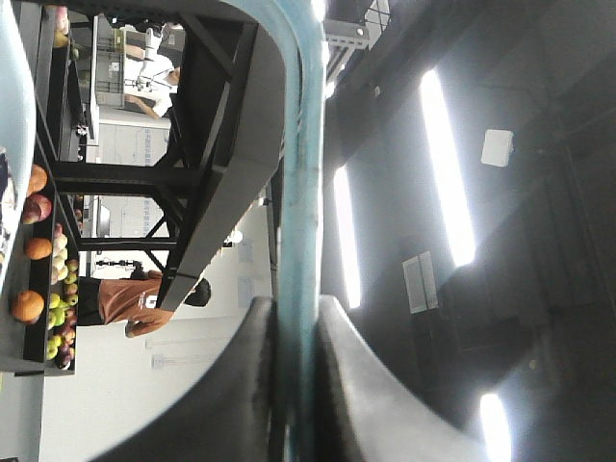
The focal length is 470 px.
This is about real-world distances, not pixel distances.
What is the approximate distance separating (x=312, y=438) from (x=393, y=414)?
2.9 centimetres

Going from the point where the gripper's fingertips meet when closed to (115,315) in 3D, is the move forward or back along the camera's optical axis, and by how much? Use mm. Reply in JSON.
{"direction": "forward", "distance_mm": 3409}

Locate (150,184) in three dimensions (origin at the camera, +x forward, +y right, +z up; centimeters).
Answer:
(208.0, -63.6, 11.2)

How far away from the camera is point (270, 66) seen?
1.115 meters

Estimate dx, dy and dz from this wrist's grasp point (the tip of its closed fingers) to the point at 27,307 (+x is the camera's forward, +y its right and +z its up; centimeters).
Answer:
(143.0, -86.9, -28.5)

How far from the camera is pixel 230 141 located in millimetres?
1054

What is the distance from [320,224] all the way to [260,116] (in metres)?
0.985

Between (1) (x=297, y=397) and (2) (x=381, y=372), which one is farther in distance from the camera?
(1) (x=297, y=397)

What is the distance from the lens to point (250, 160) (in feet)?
3.356

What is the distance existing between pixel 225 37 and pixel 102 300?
110.09 inches

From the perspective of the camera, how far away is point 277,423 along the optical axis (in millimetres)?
106

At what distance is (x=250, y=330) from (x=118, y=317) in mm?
3771

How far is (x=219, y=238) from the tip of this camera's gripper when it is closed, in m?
1.391

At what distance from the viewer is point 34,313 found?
157.8 centimetres

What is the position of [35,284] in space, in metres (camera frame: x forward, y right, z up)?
(1.758, -0.957, -0.273)

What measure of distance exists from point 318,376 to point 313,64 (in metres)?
0.061

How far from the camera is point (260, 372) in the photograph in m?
0.082

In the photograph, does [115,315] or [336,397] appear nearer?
[336,397]

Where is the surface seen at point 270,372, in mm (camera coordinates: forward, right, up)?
(82, -4, -28)

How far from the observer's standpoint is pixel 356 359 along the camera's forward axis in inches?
3.44

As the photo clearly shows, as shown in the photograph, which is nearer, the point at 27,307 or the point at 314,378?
the point at 314,378

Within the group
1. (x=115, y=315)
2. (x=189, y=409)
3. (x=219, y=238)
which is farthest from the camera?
(x=115, y=315)

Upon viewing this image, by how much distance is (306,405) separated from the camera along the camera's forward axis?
10.0 centimetres

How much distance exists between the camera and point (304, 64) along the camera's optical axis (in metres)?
0.097

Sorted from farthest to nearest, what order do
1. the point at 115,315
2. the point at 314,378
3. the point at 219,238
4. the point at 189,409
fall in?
the point at 115,315 > the point at 219,238 > the point at 314,378 > the point at 189,409

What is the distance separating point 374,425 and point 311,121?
5.7cm
